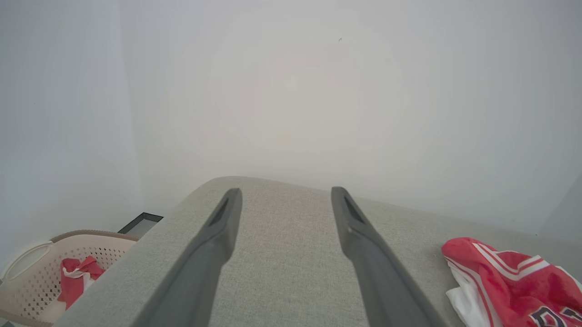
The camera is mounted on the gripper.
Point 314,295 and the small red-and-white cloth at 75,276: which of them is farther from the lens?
small red-and-white cloth at 75,276
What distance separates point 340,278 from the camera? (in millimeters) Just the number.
287
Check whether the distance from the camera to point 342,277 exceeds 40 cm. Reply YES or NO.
NO
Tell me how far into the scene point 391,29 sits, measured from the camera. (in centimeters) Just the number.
50.8
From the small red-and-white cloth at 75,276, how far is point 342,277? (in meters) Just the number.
0.654
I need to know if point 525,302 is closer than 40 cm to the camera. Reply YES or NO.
YES
